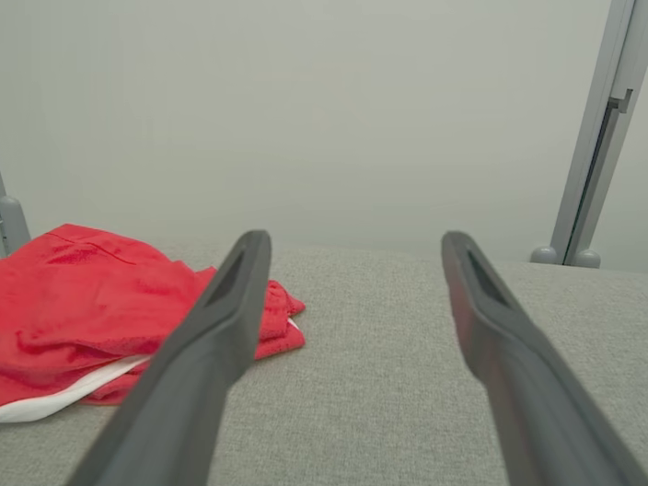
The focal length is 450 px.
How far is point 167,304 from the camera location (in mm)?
321

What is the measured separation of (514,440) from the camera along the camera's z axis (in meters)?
0.064

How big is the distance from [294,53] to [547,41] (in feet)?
1.175

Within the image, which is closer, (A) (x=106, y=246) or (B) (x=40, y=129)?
(A) (x=106, y=246)

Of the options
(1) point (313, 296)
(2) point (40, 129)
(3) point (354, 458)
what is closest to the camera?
(3) point (354, 458)

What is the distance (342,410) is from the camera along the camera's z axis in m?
0.274

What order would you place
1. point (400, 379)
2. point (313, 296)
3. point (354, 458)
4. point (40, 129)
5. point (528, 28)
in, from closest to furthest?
point (354, 458) → point (400, 379) → point (313, 296) → point (528, 28) → point (40, 129)

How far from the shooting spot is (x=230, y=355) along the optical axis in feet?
0.264

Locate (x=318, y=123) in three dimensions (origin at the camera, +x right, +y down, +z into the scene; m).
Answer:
(-0.008, -0.184, 0.693)

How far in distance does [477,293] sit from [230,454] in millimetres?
215

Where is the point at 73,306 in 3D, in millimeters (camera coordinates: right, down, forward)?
(-167, 42, 320)

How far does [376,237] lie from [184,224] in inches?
13.46

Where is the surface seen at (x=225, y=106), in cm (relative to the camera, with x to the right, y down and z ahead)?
(-15.2, -21.4, 71.0)

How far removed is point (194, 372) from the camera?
7.2 cm

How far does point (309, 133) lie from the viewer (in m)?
0.703

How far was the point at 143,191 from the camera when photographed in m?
0.814

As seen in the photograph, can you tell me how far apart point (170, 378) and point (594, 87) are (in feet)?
2.297

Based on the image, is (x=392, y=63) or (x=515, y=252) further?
(x=515, y=252)

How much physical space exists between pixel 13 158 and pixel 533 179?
0.894 metres

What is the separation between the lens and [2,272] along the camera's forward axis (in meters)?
0.376

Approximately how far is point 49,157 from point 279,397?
741 millimetres

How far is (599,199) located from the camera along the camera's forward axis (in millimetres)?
660

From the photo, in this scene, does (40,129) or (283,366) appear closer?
(283,366)
